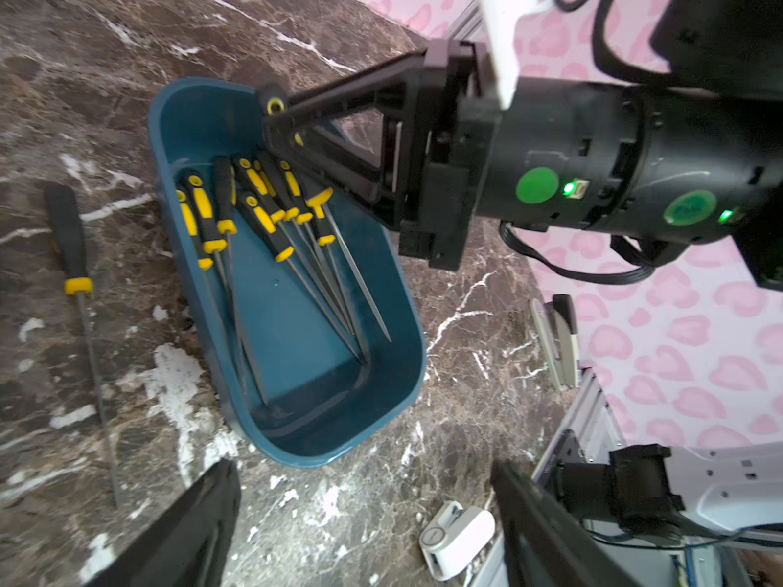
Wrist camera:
### Is the fingertip distance to the thin grey shaft seen at (82, 302) shorter than 10 centimetres?
Options: Yes | No
No

